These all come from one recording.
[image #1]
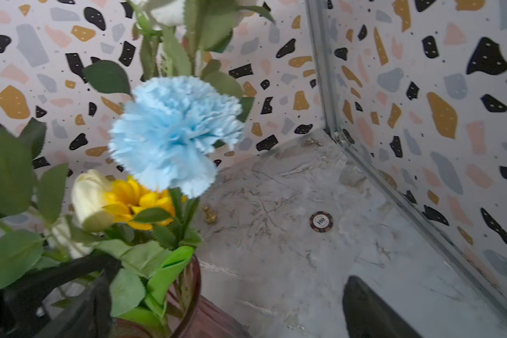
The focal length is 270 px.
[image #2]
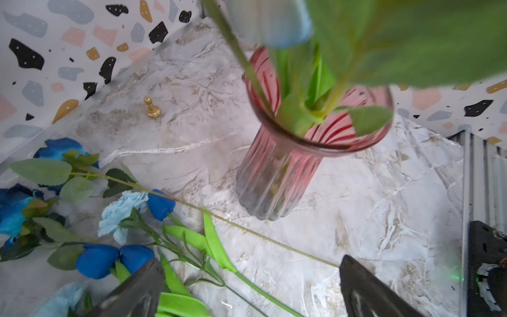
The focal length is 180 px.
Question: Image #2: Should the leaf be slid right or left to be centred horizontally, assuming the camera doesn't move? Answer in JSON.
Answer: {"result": "right"}

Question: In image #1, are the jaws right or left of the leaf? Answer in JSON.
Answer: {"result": "right"}

